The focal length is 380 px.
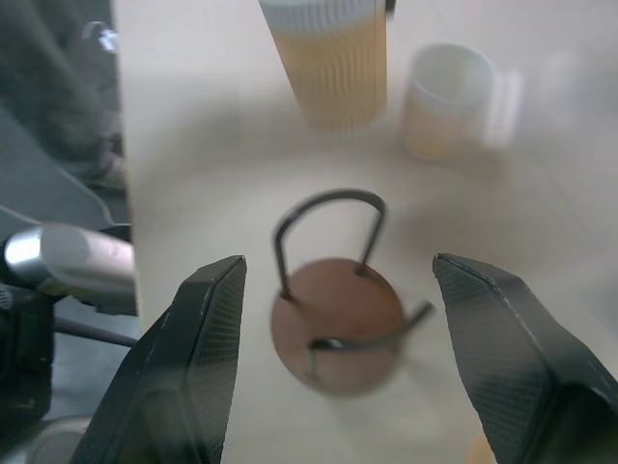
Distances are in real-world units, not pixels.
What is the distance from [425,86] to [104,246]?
43.2 cm

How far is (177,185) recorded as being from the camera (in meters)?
0.36

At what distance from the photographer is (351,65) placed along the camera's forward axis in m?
0.20

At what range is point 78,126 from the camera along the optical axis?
1011 mm

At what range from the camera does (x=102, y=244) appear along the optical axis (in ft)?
1.64

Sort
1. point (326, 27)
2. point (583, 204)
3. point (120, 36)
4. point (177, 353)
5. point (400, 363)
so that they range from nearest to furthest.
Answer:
point (177, 353) → point (326, 27) → point (400, 363) → point (583, 204) → point (120, 36)

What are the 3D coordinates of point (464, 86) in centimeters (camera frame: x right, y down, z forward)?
(14.3, -13.0, 33.7)

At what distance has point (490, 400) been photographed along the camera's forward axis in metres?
0.07

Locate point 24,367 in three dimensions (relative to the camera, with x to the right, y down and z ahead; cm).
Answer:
(-27.7, 13.4, 37.4)

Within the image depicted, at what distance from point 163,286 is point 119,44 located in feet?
1.03

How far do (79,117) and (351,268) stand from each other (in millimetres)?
989

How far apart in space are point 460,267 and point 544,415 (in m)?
0.04

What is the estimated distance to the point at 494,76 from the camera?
12.25 inches

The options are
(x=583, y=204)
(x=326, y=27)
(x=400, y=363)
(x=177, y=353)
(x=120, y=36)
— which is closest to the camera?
(x=177, y=353)

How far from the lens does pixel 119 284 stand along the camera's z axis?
0.51 metres

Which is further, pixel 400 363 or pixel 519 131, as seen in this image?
pixel 519 131

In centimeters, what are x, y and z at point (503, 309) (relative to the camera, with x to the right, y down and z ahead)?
(3.7, 1.4, 7.1)

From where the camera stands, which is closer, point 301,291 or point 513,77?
point 301,291

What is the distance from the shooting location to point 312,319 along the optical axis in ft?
0.98

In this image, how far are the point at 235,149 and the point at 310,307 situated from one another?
0.18 metres

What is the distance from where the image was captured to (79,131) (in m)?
1.02

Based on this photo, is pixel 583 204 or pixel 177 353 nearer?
pixel 177 353

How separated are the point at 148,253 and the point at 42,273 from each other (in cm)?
20.0
